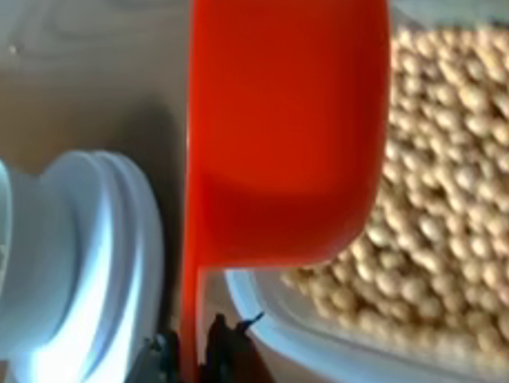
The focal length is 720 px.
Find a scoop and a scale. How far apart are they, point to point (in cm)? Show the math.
Scoop: at (290, 54), depth ~ 9.5 cm
Scale: at (67, 377), depth ~ 38.9 cm
Offset in the image plane ~ 15.6 cm
Depth offset = 38.9 - 9.5 = 29.4 cm
Total distance = sqrt(offset in the image plane**2 + depth offset**2) = sqrt(15.6**2 + 29.4**2) = 33.3 cm
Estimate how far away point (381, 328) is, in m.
0.20
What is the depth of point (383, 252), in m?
0.21
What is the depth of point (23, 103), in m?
0.64
